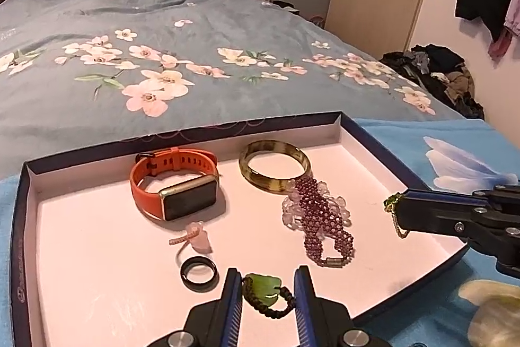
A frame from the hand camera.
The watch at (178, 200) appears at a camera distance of 0.210 m.
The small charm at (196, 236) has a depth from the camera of 0.210 m.
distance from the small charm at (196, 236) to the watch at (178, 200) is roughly 0.027 m
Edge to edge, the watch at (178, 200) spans 0.061 m.
